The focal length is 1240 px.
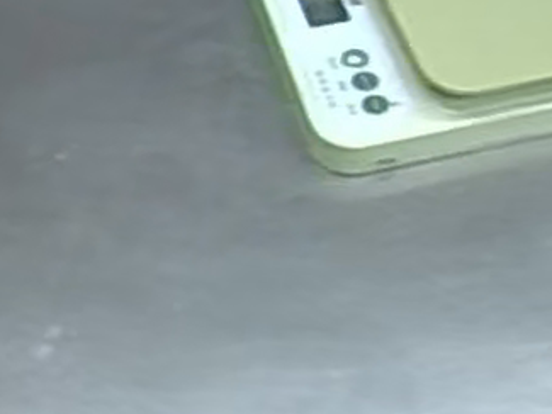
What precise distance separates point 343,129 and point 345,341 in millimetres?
101

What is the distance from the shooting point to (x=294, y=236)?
1.837ft

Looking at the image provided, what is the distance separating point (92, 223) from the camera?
56.5cm

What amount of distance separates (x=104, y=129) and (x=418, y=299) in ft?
0.553

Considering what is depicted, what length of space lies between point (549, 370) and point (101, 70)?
254 millimetres

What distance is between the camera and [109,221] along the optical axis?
1.853 ft

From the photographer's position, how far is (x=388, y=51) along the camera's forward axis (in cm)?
59.4

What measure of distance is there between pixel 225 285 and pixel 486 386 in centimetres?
11.5

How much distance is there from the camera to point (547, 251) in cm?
55.8

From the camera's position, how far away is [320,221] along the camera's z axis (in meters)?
0.565

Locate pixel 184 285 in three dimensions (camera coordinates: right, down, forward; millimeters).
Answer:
(-40, 34, 543)

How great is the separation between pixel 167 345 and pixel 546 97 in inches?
8.17

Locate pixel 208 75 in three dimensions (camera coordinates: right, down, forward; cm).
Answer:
(-3.4, -6.5, 60.8)

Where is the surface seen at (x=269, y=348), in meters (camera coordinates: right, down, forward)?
(-0.004, 0.059, 0.523)

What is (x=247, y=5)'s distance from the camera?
62.3 centimetres

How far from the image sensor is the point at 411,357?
52.4 cm

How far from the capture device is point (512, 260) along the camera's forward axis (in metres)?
0.555
